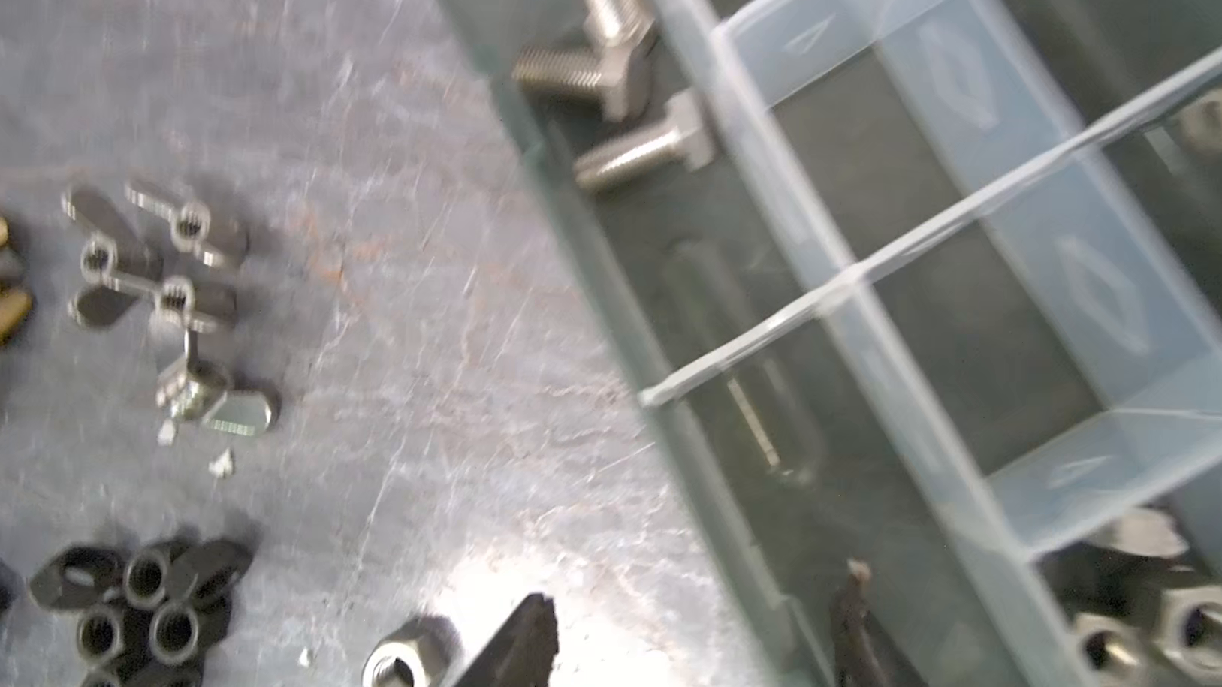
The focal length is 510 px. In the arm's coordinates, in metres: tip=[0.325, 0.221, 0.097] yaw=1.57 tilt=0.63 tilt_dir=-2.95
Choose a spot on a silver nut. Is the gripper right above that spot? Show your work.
Silver nut: at (1110, 644)
Spot straight below the gripper: (701, 567)
Error right in the picture ≈ 0.121 m
Error up in the picture ≈ -0.026 m
Picture right, in the arm's axes = (cos(yaw), sin(yaw)) = (cos(1.57), sin(1.57)) = (0.001, 1.000)
Picture up, in the arm's axes = (-sin(yaw), cos(yaw)) = (-1.000, 0.001)
Move = error right * picture right + error up * picture up = 0.121 * (0.001, 1.000) + (-0.026) * (-1.000, 0.001) = (0.026, 0.121) m
Target = tip + move = (0.325, 0.221) + (0.026, 0.121) = (0.351, 0.342) m
Length of the move = sqrt(0.026^2 + 0.121^2) = 0.124 m
Lined up (within 0.02 m)? 0.124 >= 0.02, so no
